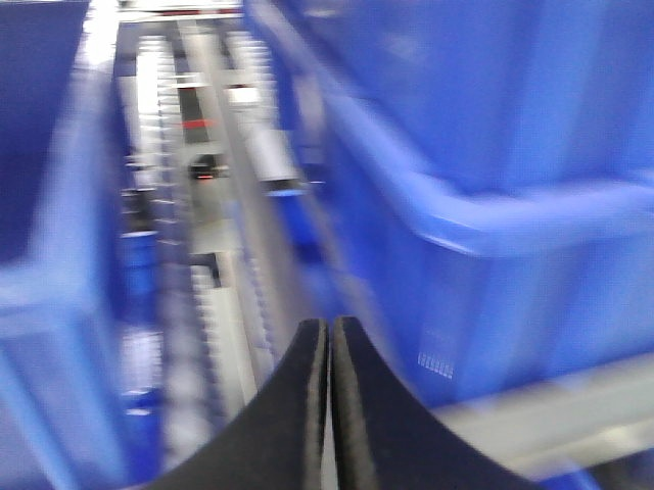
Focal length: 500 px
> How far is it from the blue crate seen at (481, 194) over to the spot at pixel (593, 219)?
60 mm
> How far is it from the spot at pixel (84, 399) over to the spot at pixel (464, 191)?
231 mm
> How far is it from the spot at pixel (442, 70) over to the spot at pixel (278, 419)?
261 mm
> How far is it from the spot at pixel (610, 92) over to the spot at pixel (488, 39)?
82 mm
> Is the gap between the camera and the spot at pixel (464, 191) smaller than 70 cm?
yes
